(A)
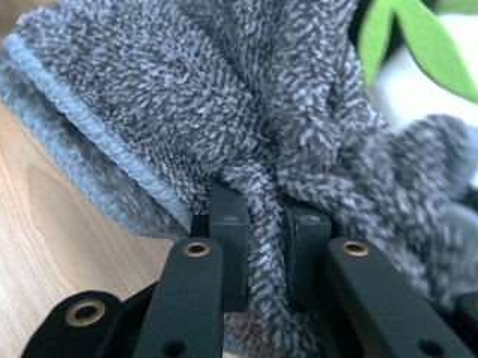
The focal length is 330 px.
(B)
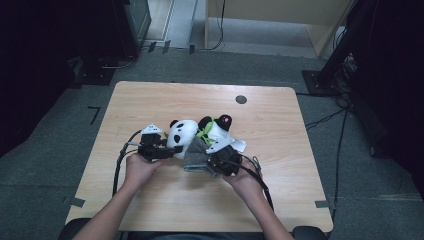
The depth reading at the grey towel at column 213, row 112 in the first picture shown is 9.4 centimetres.
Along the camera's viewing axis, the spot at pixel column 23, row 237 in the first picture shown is 16.2 centimetres out.
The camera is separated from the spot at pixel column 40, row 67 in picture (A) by 9.0 centimetres.
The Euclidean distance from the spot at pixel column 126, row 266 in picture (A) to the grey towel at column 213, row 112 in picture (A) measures 10.6 centimetres.
